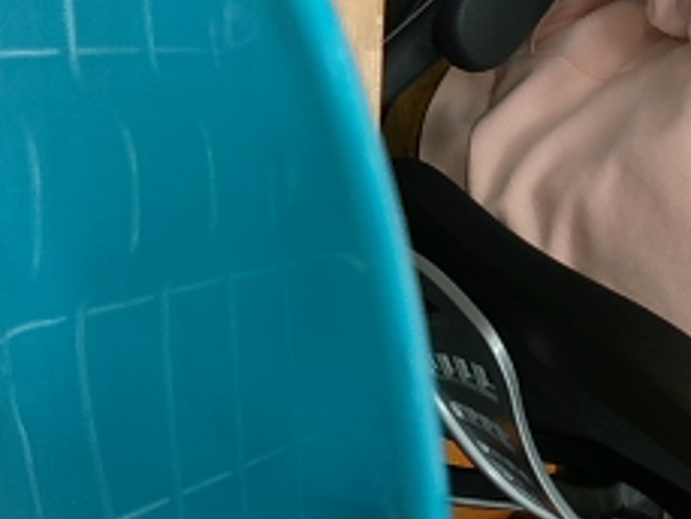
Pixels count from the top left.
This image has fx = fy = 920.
Operator: Quick one: depth of the spot at (x=620, y=92)? Round it. Tell me briefly.
Robot: 63 cm from the camera.
Operator: Is distance camera to the spot at (x=439, y=333) smaller than 42 cm?
Robot: No.
Operator: Is the spot at (x=532, y=303) less than 100 cm from the camera?
Robot: Yes.
